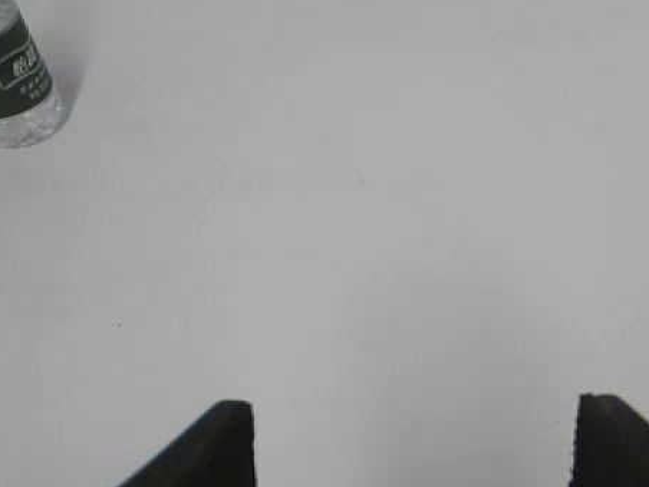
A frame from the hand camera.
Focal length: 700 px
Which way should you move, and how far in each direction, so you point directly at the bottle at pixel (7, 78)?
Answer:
Left 9.5 in, up 0.7 in
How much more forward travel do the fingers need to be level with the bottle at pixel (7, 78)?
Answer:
14.0 in
